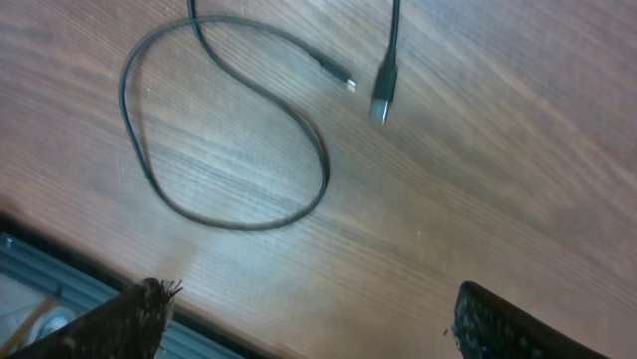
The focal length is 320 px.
1. How far left or right of the fingertips is the silver connector @ column 381, row 104?
right 4.8 centimeters
2. Determine the vertical component, in the gripper camera image, of the silver connector @ column 381, row 104's offset from the gripper's pointing line.
up 2.1 centimeters
